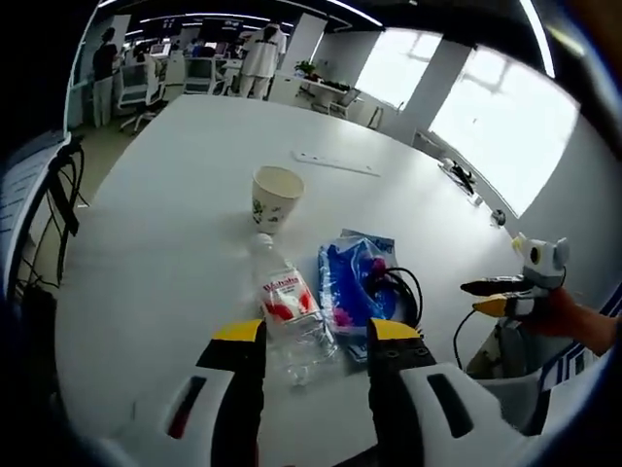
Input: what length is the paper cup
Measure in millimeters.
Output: 88 mm
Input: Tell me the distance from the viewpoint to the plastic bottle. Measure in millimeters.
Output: 184 mm
